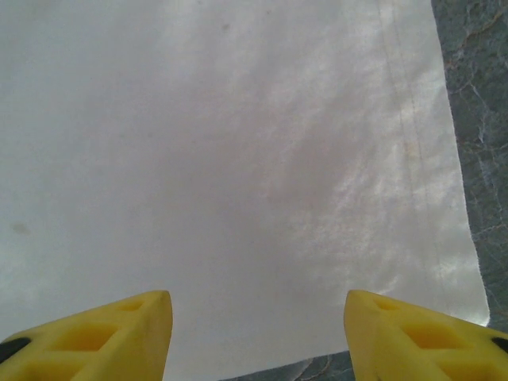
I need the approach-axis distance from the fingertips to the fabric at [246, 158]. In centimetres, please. 6.1 cm
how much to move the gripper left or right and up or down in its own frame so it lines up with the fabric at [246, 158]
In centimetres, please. left: 0.5 cm / up: 2.4 cm
